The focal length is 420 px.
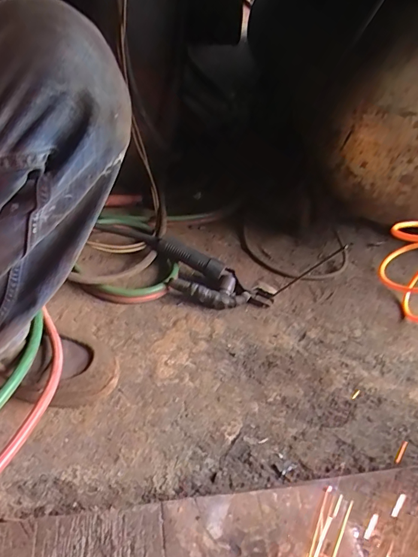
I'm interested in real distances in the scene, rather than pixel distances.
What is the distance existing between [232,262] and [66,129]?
20.17 inches

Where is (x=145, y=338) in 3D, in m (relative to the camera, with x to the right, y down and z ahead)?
(-0.096, 0.092, 0.646)

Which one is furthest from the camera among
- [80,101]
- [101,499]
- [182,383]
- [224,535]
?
[182,383]

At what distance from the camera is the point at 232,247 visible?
0.833 metres

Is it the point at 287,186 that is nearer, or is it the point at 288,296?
the point at 288,296

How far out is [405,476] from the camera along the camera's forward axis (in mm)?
472

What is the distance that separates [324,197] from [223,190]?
15.44 inches

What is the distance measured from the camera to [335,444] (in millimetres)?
536

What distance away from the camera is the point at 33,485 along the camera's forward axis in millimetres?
473

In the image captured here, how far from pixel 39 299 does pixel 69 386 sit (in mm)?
140

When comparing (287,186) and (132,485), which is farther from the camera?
(287,186)

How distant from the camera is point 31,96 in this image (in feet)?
0.928

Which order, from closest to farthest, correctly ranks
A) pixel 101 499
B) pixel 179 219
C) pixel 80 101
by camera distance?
1. pixel 80 101
2. pixel 101 499
3. pixel 179 219

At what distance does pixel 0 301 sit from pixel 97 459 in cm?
21.6

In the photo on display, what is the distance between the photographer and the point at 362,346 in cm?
66.4

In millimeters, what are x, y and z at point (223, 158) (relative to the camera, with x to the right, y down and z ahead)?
(36, -309, 1090)

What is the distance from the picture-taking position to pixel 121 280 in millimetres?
711

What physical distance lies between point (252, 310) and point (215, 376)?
0.474 ft

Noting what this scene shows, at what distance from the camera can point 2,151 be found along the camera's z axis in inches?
11.72

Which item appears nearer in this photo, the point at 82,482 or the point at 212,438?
the point at 82,482

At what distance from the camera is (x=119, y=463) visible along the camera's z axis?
501 millimetres

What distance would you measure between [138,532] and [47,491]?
123mm

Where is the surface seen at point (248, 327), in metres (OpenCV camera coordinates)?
(0.063, 0.079, 0.679)
